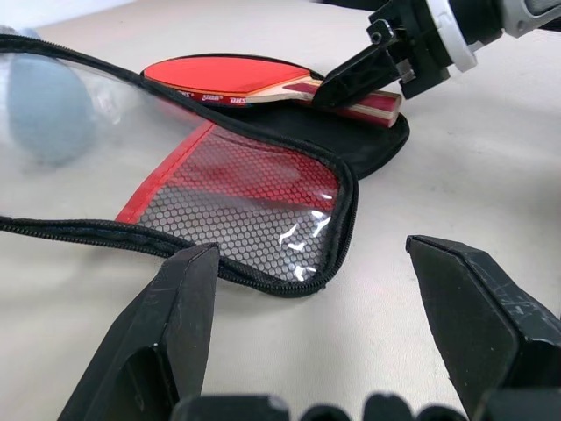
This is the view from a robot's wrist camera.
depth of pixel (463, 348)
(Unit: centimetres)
About 7.4 centimetres.

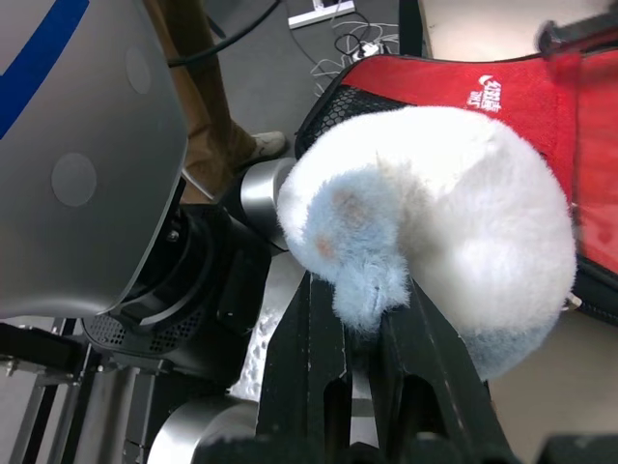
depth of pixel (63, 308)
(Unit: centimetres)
About 19.5 centimetres.

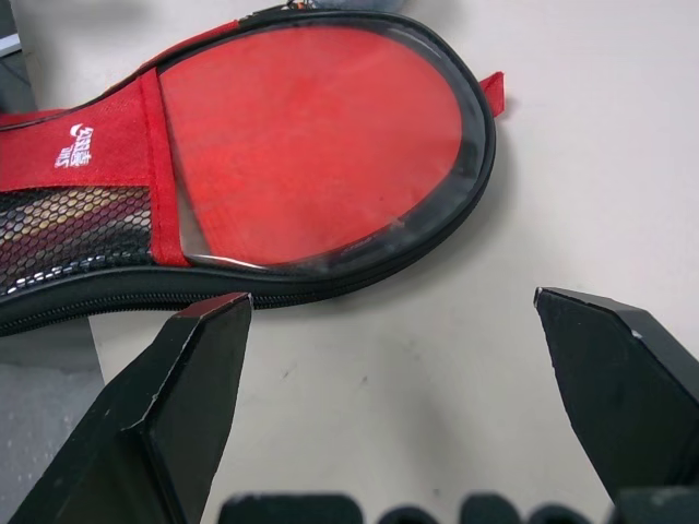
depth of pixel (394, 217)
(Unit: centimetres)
About 17.3 centimetres.

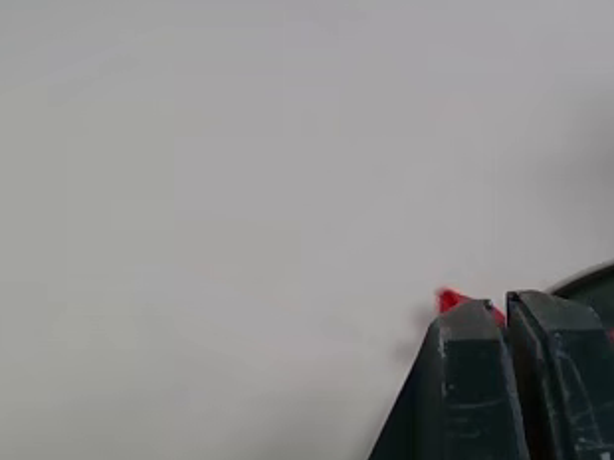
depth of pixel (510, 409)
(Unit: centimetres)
About 6.7 centimetres.

